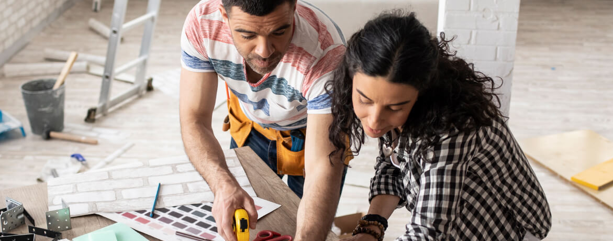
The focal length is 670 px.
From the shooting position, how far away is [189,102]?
76.8 inches

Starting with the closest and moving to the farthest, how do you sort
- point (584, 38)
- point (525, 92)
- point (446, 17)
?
1. point (446, 17)
2. point (525, 92)
3. point (584, 38)

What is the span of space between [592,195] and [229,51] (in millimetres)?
2351

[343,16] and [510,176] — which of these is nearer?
[510,176]

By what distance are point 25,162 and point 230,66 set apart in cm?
221

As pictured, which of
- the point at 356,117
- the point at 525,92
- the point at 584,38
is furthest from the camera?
the point at 584,38

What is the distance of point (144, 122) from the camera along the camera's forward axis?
4.09 meters

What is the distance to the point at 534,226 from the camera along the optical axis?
1480 millimetres

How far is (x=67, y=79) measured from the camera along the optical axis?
15.5ft

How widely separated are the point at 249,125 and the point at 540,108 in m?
2.91

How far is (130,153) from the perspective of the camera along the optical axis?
3.69 metres

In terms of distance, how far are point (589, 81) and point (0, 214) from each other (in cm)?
445

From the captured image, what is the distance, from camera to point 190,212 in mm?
1616

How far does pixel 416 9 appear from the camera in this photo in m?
4.48

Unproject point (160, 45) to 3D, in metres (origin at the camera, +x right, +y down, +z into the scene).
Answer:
(-1.20, -0.61, 5.44)

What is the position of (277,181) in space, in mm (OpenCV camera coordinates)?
(-78, 164, 1791)

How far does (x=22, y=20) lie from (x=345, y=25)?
2.67 metres

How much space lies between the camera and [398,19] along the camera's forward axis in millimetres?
1210

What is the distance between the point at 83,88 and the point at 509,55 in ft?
9.54

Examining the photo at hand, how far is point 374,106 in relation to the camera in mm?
1213

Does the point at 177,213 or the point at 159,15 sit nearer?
the point at 177,213

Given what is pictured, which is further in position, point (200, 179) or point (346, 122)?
point (200, 179)

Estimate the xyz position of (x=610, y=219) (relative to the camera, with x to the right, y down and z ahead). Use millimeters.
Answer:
(1408, 465, 3258)
